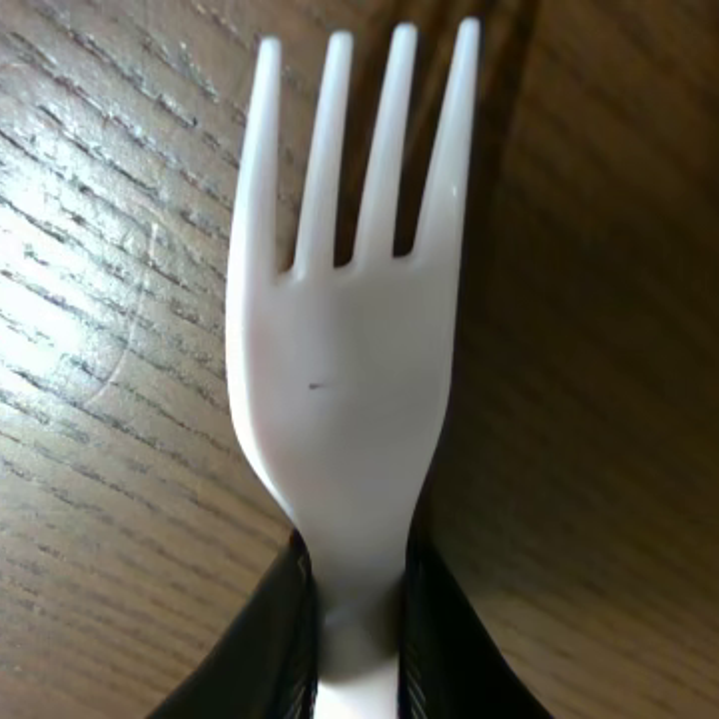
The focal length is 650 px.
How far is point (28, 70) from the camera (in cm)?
6.2
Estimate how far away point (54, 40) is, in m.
0.061
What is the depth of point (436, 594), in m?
0.075
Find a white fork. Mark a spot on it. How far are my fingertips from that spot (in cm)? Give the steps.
Where the fingertips would meet: pixel (350, 595), depth ≈ 9.5 cm
White fork: pixel (338, 330), depth ≈ 7.4 cm
Forward = object depth - fingertip depth = 7.4 - 9.5 = -2.1 cm
Right of the fingertips ≈ -0.1 cm
Down from the fingertips ≈ -3.8 cm
Total distance = √(forward² + right² + down²) = √((-2.1)² + (-0.1)² + (-3.8)²) = 4.3 cm
